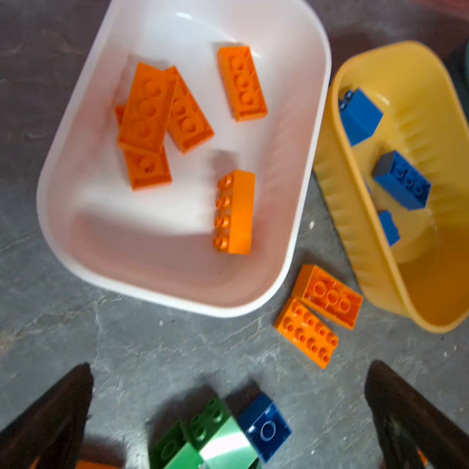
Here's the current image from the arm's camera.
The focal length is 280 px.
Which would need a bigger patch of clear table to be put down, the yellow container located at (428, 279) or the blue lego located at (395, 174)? The yellow container
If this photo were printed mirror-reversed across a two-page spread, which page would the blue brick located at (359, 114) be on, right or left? Left
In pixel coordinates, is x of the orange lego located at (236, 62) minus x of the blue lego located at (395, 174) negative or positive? Negative
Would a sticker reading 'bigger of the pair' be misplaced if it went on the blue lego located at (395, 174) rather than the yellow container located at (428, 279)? Yes
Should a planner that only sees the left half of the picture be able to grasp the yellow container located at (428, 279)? No
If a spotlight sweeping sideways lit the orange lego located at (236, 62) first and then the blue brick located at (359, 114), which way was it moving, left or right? Right
